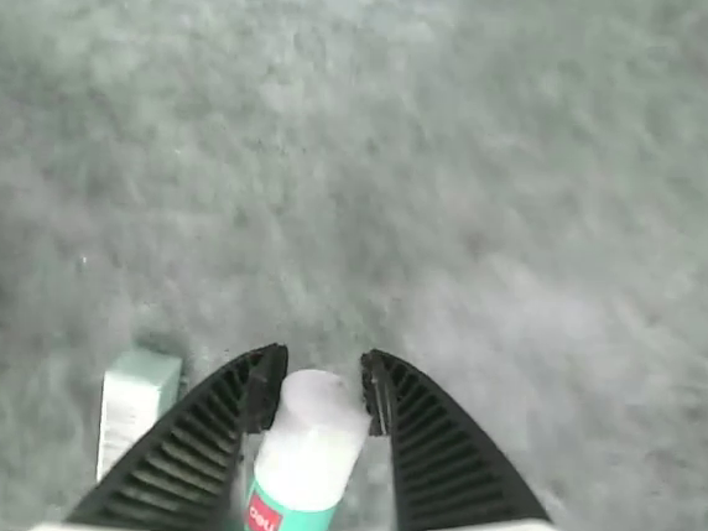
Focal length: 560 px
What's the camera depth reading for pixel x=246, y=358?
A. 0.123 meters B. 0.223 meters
A
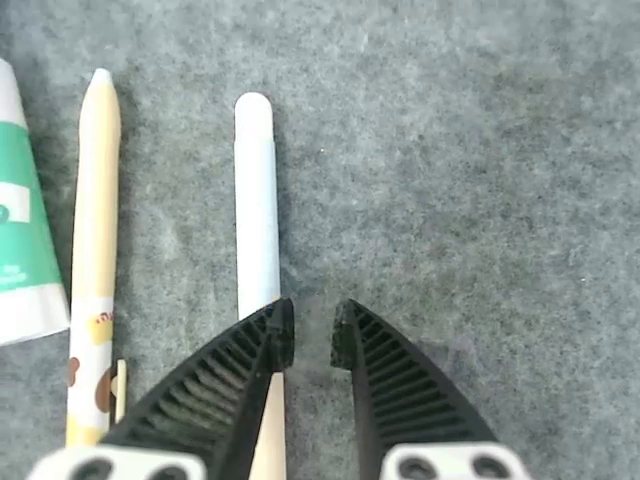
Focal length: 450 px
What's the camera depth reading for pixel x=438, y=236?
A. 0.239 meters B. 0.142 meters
B
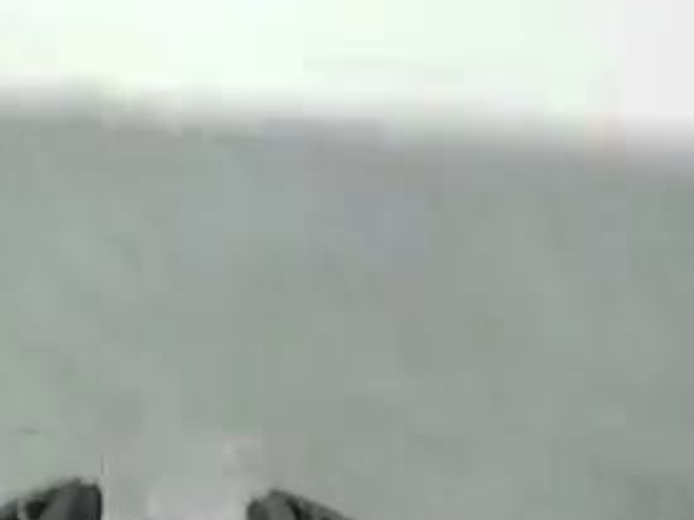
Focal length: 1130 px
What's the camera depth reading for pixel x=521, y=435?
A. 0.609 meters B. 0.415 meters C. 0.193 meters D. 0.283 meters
B
